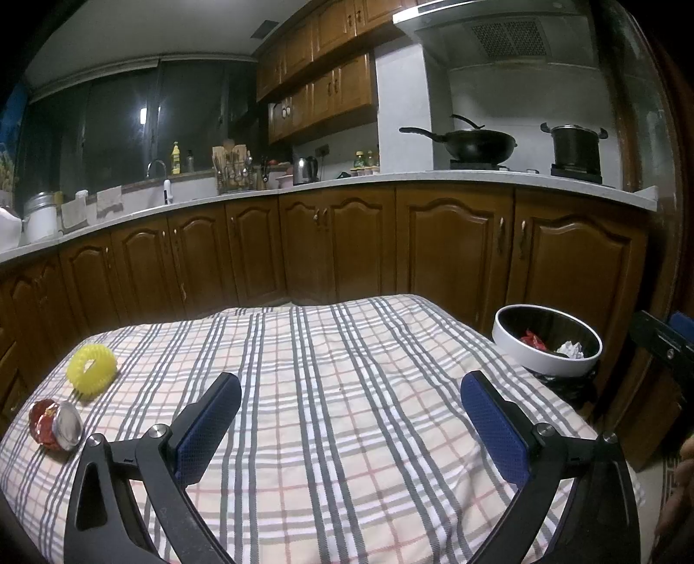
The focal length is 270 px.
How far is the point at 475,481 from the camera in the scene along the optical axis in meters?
0.169

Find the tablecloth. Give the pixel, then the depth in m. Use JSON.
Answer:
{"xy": [347, 391], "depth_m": 0.291}

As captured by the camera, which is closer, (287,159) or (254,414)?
(254,414)

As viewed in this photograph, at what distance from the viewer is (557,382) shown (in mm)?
257

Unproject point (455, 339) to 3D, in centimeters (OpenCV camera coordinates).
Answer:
(14.0, 5.6, 35.7)

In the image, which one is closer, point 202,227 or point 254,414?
point 254,414

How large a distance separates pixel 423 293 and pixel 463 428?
82.8 centimetres

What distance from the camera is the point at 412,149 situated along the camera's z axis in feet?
3.791

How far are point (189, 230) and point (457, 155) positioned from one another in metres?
1.366

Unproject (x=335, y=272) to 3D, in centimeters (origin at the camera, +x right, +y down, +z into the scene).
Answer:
(-9.6, -13.7, 136.9)

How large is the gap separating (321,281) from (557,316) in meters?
1.210

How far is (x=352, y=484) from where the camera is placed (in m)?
0.188

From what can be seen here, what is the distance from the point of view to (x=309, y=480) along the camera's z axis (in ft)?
0.628

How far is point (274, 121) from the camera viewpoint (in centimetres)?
182.1

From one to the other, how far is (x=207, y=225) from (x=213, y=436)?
4.971 feet

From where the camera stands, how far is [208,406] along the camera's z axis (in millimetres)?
82

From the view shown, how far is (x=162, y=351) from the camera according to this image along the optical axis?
0.344 meters

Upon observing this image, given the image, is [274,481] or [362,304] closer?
[274,481]

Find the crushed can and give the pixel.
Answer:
[55, 424]
